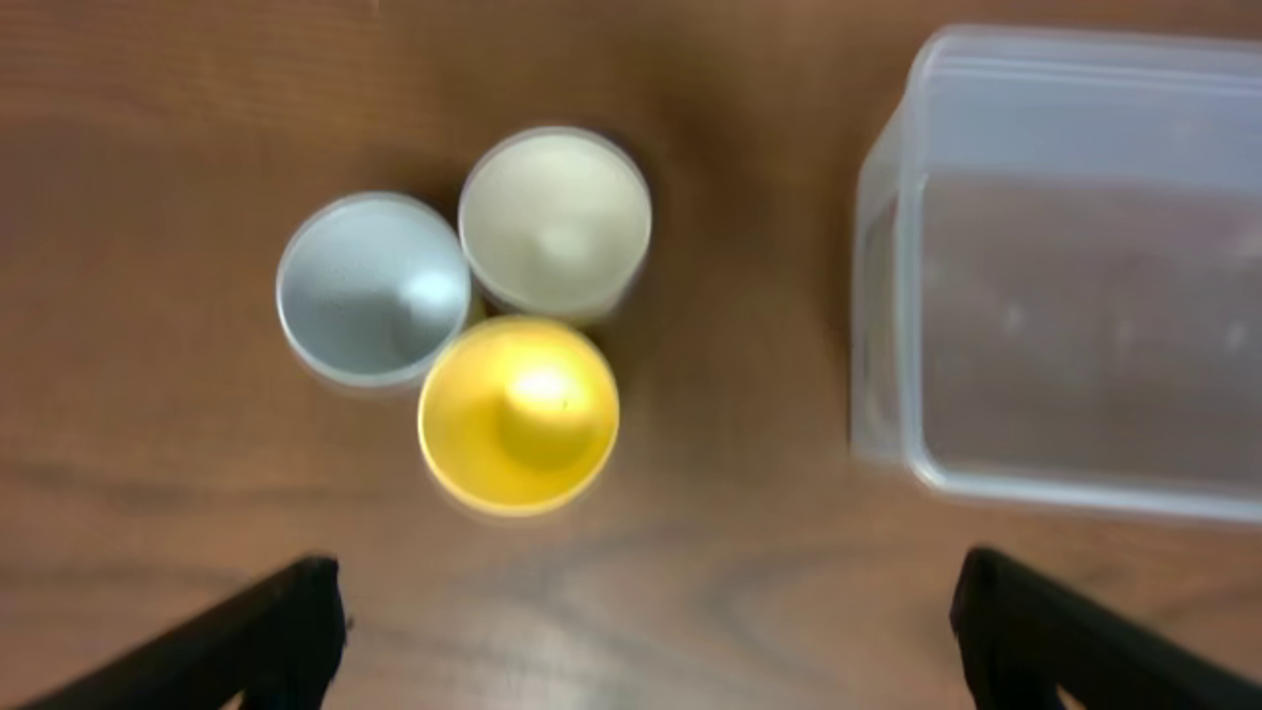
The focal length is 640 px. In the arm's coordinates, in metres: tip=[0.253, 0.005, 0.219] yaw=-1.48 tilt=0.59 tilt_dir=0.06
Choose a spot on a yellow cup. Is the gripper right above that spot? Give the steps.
Yellow cup: pixel (519, 395)
Going straight down, the gripper lands at: (622, 484)
Error right in the image ≈ -0.048 m
Error up in the image ≈ 0.042 m
Image right, in the arm's axes = (cos(yaw), sin(yaw)) = (cos(-1.48), sin(-1.48)) = (0.091, -0.996)
Image up, in the arm's axes = (-sin(yaw), cos(yaw)) = (0.996, 0.091)
Move = error right × image right + error up × image up = -0.048 × (0.091, -0.996) + 0.042 × (0.996, 0.091) = (0.037, 0.052) m
Goal = tip + move = (0.253, 0.005) + (0.037, 0.052) = (0.290, 0.057) m
Length of the move = √(0.037² + 0.052²) = 0.064 m
Lined up (within 0.02 m)? 0.064 ≥ 0.02, so no
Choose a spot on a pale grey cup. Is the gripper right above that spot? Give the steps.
Pale grey cup: pixel (375, 284)
Going straight down, the gripper lands at: (622, 484)
Error right in the image ≈ -0.120 m
Error up in the image ≈ 0.094 m
Image right, in the arm's axes = (cos(yaw), sin(yaw)) = (cos(-1.48), sin(-1.48)) = (0.091, -0.996)
Image up, in the arm's axes = (-sin(yaw), cos(yaw)) = (0.996, 0.091)
Move = error right × image right + error up × image up = -0.120 × (0.091, -0.996) + 0.094 × (0.996, 0.091) = (0.083, 0.128) m
Goal = tip + move = (0.253, 0.005) + (0.083, 0.128) = (0.336, 0.133) m
Length of the move = √(0.083² + 0.128²) = 0.153 m
Lined up (within 0.02 m)? 0.153 ≥ 0.02, so no
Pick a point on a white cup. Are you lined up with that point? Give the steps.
White cup: pixel (555, 198)
Going straight down, the gripper lands at: (622, 484)
Error right in the image ≈ -0.032 m
Error up in the image ≈ 0.124 m
Image right, in the arm's axes = (cos(yaw), sin(yaw)) = (cos(-1.48), sin(-1.48)) = (0.091, -0.996)
Image up, in the arm's axes = (-sin(yaw), cos(yaw)) = (0.996, 0.091)
Move = error right × image right + error up × image up = -0.032 × (0.091, -0.996) + 0.124 × (0.996, 0.091) = (0.121, 0.043) m
Goal = tip + move = (0.253, 0.005) + (0.121, 0.043) = (0.374, 0.048) m
Length of the move = √(0.121² + 0.043²) = 0.128 m
Lined up (within 0.02 m)? 0.128 ≥ 0.02, so no
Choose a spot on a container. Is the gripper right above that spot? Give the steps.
Container: pixel (1057, 332)
Going straight down, the gripper lands at: (622, 484)
Error right in the image ≈ 0.227 m
Error up in the image ≈ 0.081 m
Image right, in the arm's axes = (cos(yaw), sin(yaw)) = (cos(-1.48), sin(-1.48)) = (0.091, -0.996)
Image up, in the arm's axes = (-sin(yaw), cos(yaw)) = (0.996, 0.091)
Move = error right × image right + error up × image up = 0.227 × (0.091, -0.996) + 0.081 × (0.996, 0.091) = (0.101, -0.219) m
Goal = tip + move = (0.253, 0.005) + (0.101, -0.219) = (0.354, -0.214) m
Length of the move = √(0.101² + (-0.219)²) = 0.241 m
Lined up (within 0.02 m)? 0.241 ≥ 0.02, so no
